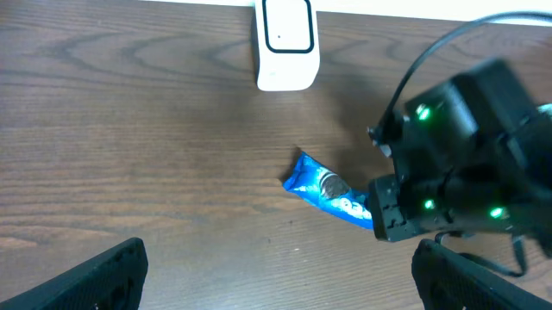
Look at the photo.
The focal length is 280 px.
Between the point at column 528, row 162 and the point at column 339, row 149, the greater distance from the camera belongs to the point at column 339, row 149.
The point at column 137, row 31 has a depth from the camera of 41.4 cm.
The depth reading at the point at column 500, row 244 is 44.6 cm.
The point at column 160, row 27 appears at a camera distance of 42.5 cm.
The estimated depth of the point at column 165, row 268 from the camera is 32.5 cm.
